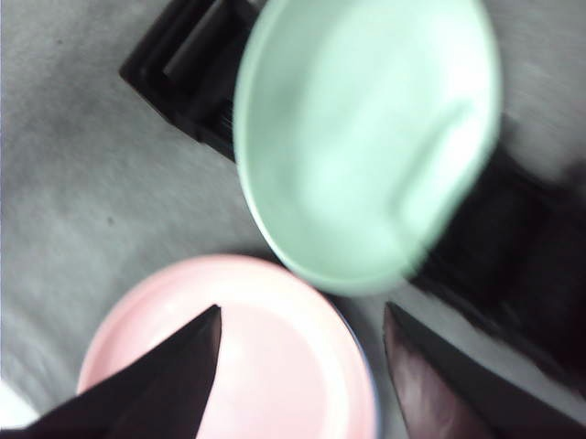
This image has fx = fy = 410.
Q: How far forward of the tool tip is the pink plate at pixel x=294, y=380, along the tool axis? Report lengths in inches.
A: about 5.4 inches
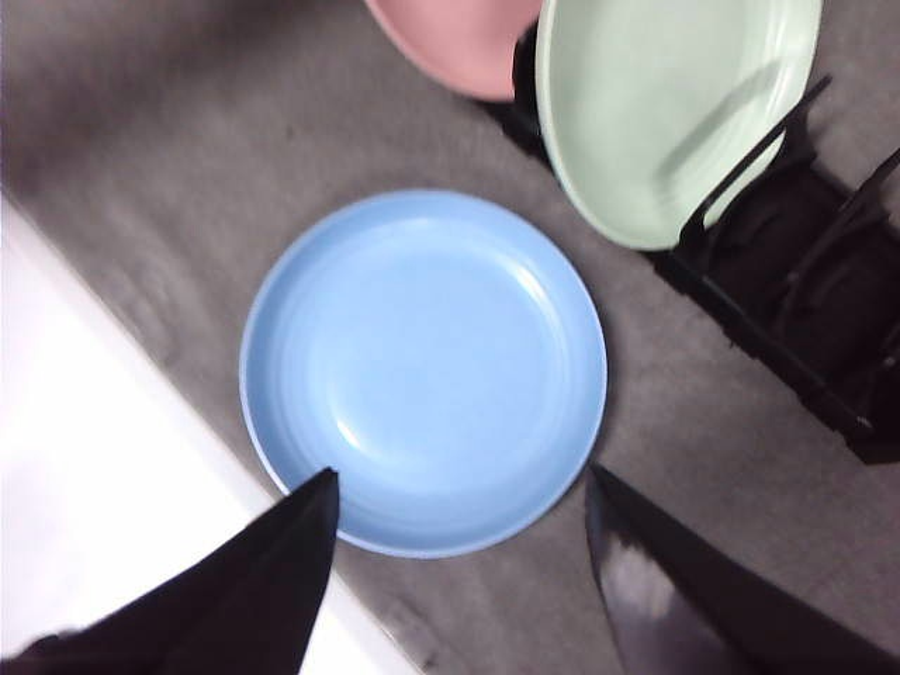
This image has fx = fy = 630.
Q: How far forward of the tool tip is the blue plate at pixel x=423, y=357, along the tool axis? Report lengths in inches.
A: about 9.3 inches
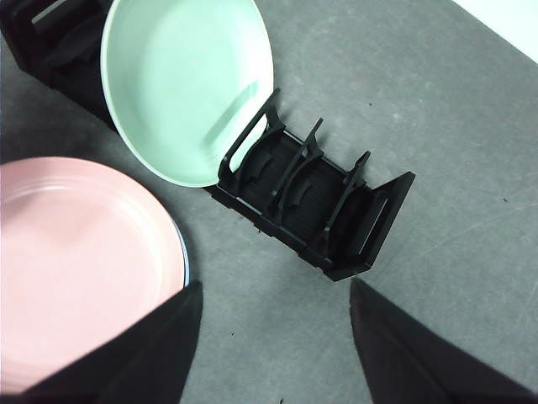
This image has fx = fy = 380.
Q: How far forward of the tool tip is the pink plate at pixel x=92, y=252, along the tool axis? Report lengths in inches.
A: about 8.0 inches
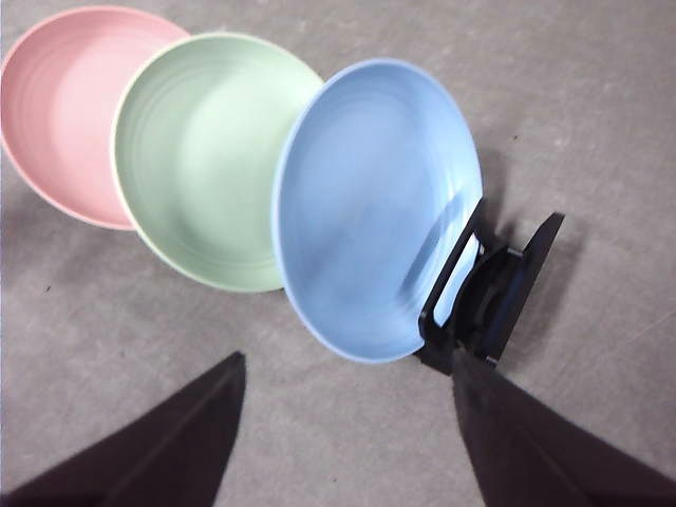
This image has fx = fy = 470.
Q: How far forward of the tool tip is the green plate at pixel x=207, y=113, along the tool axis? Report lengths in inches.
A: about 11.4 inches
